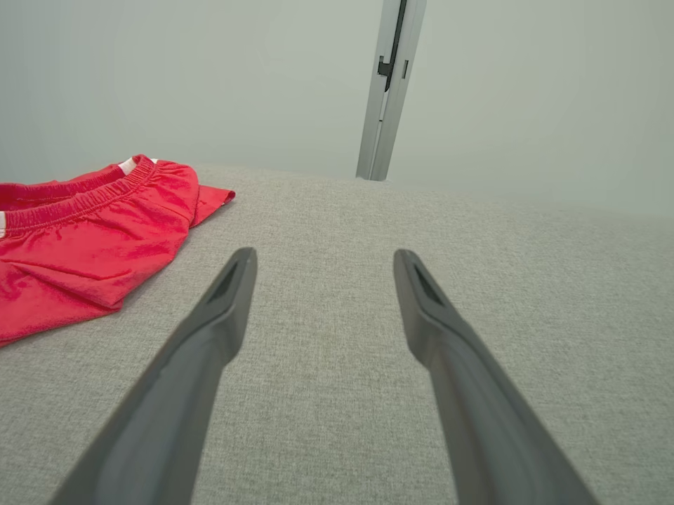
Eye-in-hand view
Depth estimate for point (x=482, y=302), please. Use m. 0.283 metres
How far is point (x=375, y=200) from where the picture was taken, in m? 0.417 metres
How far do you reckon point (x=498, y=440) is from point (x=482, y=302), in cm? 24.2 centimetres
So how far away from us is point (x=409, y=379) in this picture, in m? 0.220 metres
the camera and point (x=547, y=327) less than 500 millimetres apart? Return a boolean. true
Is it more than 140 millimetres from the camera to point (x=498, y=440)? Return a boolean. false
